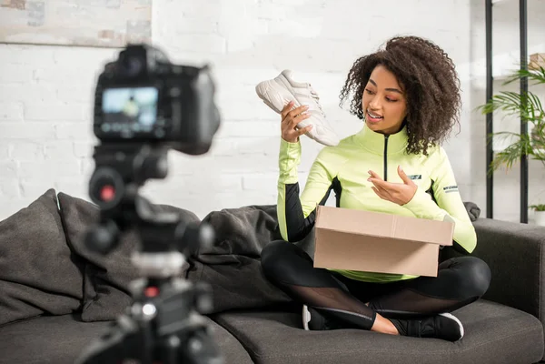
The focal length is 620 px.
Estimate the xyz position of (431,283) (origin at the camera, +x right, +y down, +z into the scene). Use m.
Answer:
(0.47, 0.30, 1.83)

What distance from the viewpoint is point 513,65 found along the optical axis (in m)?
3.18

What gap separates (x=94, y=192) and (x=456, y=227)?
1.37m

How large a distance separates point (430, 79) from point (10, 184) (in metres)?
1.61

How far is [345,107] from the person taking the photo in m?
2.87

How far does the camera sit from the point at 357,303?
1811mm

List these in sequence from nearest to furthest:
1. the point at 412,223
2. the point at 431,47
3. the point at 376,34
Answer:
1. the point at 412,223
2. the point at 431,47
3. the point at 376,34

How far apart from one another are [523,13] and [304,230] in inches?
71.8

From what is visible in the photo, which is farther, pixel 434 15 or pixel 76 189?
pixel 434 15

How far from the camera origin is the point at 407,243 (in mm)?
1746

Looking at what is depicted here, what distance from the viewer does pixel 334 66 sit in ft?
9.36

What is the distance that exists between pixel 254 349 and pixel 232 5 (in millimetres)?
1591

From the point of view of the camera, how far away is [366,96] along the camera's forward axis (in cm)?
196

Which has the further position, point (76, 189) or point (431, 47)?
point (76, 189)

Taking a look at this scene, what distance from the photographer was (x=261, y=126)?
2.73 metres

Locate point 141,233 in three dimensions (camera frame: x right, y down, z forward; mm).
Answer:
(-170, 67, 799)

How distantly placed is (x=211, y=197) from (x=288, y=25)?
844mm

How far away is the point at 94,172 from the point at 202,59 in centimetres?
191

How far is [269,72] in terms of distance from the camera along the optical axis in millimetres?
2736

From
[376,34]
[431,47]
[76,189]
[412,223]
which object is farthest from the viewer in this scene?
[376,34]

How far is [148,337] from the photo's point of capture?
0.78 m

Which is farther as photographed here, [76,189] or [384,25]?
[384,25]

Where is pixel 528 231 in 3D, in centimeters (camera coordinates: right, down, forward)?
(85, 16, 204)
